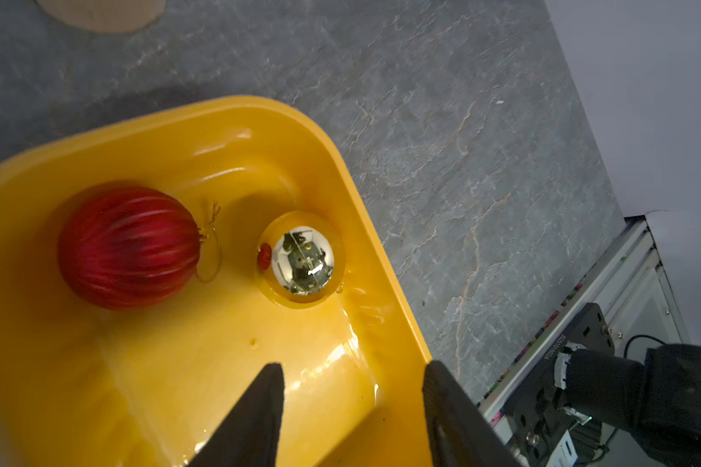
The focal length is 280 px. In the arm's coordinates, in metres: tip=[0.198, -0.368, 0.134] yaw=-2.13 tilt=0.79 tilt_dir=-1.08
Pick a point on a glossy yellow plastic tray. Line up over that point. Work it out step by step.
Glossy yellow plastic tray: at (95, 389)
Where the gripper would land: (274, 328)
Error right in the image ≈ -0.092 m
Error up in the image ≈ -0.022 m
Image right, in the arm's axes = (cos(yaw), sin(yaw)) = (cos(-2.13), sin(-2.13)) = (-0.531, -0.848)
Image up, in the arm's axes = (-sin(yaw), cos(yaw)) = (0.848, -0.531)
Move = error right * image right + error up * image up = -0.092 * (-0.531, -0.848) + (-0.022) * (0.848, -0.531) = (0.030, 0.090) m
Goal = tip + move = (0.198, -0.368) + (0.030, 0.090) = (0.228, -0.278) m
Distance to move = sqrt(0.030^2 + 0.090^2) = 0.095 m
Lined up already (within 0.02 m)? 0.095 >= 0.02, so no
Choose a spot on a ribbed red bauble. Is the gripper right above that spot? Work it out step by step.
Ribbed red bauble: at (128, 249)
Where the gripper would land: (274, 328)
Error right in the image ≈ -0.077 m
Error up in the image ≈ 0.044 m
Image right, in the arm's axes = (cos(yaw), sin(yaw)) = (cos(-2.13), sin(-2.13)) = (-0.531, -0.848)
Image up, in the arm's axes = (-sin(yaw), cos(yaw)) = (0.848, -0.531)
Move = error right * image right + error up * image up = -0.077 * (-0.531, -0.848) + 0.044 * (0.848, -0.531) = (0.078, 0.042) m
Goal = tip + move = (0.198, -0.368) + (0.078, 0.042) = (0.276, -0.326) m
Distance to move = sqrt(0.078^2 + 0.042^2) = 0.089 m
Lined up (within 0.02 m)? 0.089 >= 0.02, so no
